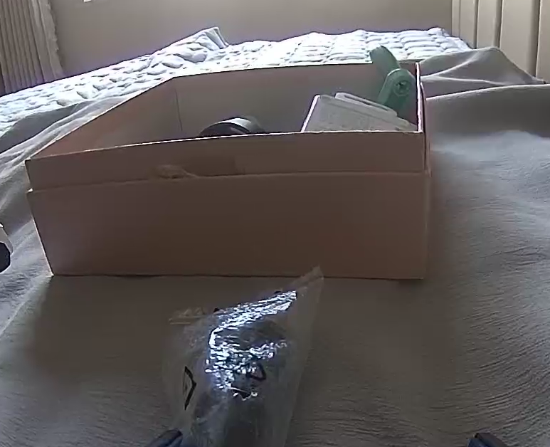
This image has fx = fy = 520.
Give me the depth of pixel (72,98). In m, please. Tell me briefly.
0.938 meters or so.

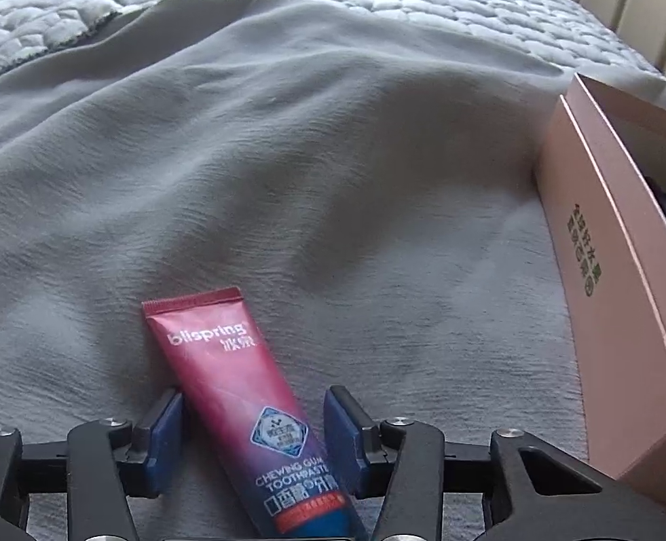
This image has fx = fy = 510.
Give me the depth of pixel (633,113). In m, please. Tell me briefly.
0.244 meters or so.

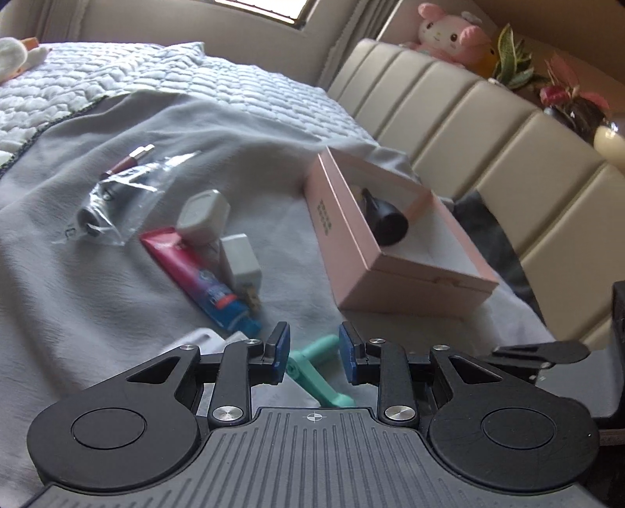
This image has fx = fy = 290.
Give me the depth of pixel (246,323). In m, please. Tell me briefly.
0.197 meters or so.

